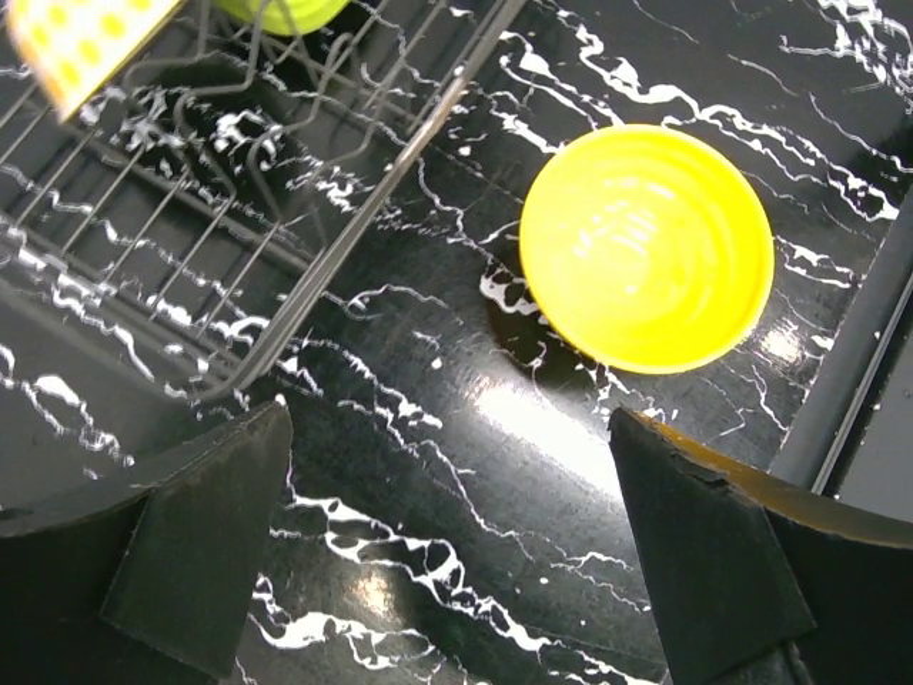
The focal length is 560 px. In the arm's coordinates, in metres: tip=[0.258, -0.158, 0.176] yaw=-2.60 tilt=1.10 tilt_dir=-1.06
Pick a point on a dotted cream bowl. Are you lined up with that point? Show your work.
Dotted cream bowl: pixel (74, 43)
Where the gripper would land if lowered vertically: (436, 451)
Gap right in the image ≈ -0.164 m
Gap up in the image ≈ 0.166 m
Image right, in the arm's axes = (cos(yaw), sin(yaw)) = (cos(-2.60), sin(-2.60)) = (-0.857, -0.516)
Image up, in the arm's axes = (-sin(yaw), cos(yaw)) = (0.516, -0.857)
Move = gap right · image right + gap up · image up = -0.164 · (-0.857, -0.516) + 0.166 · (0.516, -0.857) = (0.226, -0.058) m
Goal = tip + move = (0.258, -0.158) + (0.226, -0.058) = (0.484, -0.216) m
Length of the move = √(0.226² + (-0.058)²) = 0.233 m
Lined up (within 0.02 m)? 0.233 ≥ 0.02, so no
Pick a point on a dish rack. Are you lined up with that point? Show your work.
Dish rack: pixel (179, 221)
Where the gripper would land if lowered vertically: (436, 451)
Gap right in the image ≈ -0.156 m
Gap up in the image ≈ 0.130 m
Image right, in the arm's axes = (cos(yaw), sin(yaw)) = (cos(-2.60), sin(-2.60)) = (-0.857, -0.516)
Image up, in the arm's axes = (-sin(yaw), cos(yaw)) = (0.516, -0.857)
Move = gap right · image right + gap up · image up = -0.156 · (-0.857, -0.516) + 0.130 · (0.516, -0.857) = (0.201, -0.031) m
Goal = tip + move = (0.258, -0.158) + (0.201, -0.031) = (0.459, -0.189) m
Length of the move = √(0.201² + (-0.031)²) = 0.203 m
Lined up (within 0.02 m)? 0.203 ≥ 0.02, so no
